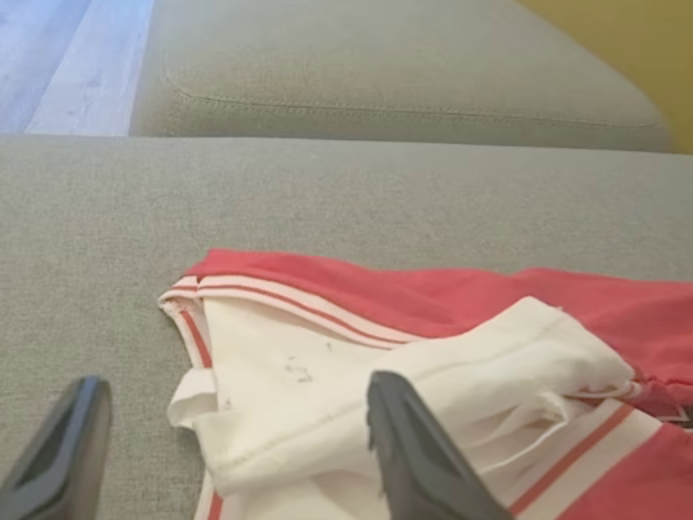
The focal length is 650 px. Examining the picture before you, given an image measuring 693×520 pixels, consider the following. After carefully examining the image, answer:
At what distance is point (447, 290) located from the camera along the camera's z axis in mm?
284

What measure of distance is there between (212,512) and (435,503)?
134 millimetres

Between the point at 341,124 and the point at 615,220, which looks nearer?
the point at 615,220

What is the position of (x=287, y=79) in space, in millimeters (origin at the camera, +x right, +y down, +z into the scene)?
(-58, -171, 645)

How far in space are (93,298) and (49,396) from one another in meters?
0.06

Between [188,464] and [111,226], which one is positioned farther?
[111,226]

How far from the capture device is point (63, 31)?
1.82m

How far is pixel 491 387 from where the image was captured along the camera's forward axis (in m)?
0.20

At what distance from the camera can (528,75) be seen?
0.73 m

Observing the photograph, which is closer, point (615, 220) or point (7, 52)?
point (615, 220)

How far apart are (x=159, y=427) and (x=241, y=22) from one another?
2.029ft

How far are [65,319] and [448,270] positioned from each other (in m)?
0.16

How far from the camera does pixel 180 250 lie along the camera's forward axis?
0.31 meters

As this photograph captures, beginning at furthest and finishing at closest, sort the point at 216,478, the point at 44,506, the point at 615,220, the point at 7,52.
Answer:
1. the point at 7,52
2. the point at 615,220
3. the point at 216,478
4. the point at 44,506

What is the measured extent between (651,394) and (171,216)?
0.745ft

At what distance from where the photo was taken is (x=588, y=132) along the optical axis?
0.71 meters

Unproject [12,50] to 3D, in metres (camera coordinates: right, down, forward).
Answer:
(-0.860, -0.550, 1.635)

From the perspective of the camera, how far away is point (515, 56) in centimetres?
77.4

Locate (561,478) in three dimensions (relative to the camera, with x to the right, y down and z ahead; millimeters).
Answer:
(68, 69, 212)

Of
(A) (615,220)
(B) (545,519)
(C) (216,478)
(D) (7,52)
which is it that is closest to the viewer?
(C) (216,478)

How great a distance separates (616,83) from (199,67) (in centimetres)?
45.9

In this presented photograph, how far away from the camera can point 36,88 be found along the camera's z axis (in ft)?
4.75

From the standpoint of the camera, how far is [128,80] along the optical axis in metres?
1.57
